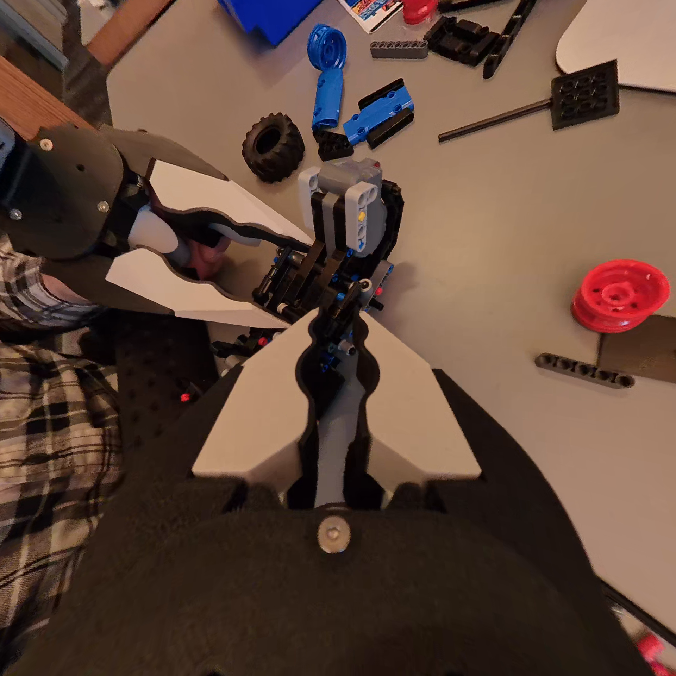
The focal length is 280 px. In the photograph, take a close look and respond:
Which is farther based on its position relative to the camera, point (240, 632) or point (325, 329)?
point (325, 329)

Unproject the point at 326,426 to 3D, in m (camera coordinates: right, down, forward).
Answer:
(-0.008, 0.062, 0.198)

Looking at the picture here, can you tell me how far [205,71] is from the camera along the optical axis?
0.368m

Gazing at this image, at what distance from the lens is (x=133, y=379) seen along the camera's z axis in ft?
0.832

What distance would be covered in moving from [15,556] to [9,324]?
0.272 m

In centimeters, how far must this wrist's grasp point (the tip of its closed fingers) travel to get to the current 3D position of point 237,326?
13.2

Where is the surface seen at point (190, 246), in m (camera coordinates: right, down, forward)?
(-0.110, -0.068, 0.211)

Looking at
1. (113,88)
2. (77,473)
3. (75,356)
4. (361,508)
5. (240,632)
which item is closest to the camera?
(240,632)

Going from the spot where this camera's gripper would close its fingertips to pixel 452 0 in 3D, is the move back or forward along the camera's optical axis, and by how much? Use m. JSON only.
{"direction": "forward", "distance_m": 0.077}

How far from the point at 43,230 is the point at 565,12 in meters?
0.362

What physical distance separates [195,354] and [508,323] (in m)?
0.236

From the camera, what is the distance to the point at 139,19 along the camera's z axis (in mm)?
456

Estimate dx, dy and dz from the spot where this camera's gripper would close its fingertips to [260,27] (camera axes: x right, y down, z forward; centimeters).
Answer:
(-8.2, -31.4, 14.8)

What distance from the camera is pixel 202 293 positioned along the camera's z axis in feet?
0.523

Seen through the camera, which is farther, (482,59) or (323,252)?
(482,59)

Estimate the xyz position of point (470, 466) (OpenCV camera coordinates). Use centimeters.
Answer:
(3.0, 2.9, 6.5)

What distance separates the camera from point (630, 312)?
0.137m

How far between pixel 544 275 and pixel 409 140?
14.8 centimetres

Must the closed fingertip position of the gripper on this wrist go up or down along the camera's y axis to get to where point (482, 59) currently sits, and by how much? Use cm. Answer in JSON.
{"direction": "up", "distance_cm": 19.6}

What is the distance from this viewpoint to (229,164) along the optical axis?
0.306m

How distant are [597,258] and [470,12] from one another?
0.233 metres

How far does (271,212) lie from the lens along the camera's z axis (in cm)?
16.8

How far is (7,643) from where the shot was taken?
15.4 cm

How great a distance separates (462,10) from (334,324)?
0.293 metres

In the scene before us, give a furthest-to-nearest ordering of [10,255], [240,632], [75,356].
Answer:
[75,356], [10,255], [240,632]

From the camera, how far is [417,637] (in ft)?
0.128

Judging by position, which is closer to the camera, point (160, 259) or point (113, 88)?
point (160, 259)
